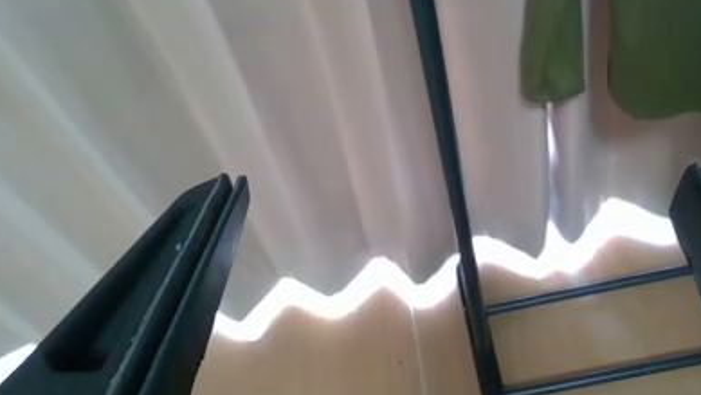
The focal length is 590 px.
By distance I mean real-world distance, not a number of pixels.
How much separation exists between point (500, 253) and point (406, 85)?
0.414 m

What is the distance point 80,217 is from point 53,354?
0.932m

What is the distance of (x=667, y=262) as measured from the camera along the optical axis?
98.2 cm

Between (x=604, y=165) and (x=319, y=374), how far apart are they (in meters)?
0.602

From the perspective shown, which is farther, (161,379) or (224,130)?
(224,130)

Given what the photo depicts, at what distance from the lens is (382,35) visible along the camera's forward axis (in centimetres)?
76.4

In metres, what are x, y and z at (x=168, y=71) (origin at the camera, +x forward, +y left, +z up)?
(0.811, 0.233, 0.164)

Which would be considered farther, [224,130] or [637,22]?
[224,130]

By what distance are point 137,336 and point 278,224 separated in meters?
0.886

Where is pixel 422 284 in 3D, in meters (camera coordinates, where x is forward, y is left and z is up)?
(1.100, -0.136, -0.161)

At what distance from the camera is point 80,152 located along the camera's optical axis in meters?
0.859

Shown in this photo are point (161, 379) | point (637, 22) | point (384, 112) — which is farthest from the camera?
point (384, 112)

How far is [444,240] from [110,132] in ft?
1.859

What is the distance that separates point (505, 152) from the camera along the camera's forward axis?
0.922 m

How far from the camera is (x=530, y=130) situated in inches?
34.34

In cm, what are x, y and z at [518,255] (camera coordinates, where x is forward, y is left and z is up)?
(107.6, -31.1, -10.7)

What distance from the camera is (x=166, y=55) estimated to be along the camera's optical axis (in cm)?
79.0

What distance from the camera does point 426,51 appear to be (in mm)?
566

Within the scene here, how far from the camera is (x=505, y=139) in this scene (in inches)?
35.55

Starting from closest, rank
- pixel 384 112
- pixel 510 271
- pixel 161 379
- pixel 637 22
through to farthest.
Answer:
pixel 161 379, pixel 637 22, pixel 384 112, pixel 510 271

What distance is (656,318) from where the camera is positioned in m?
0.929

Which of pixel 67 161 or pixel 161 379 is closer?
pixel 161 379

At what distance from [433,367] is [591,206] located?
1.288 feet
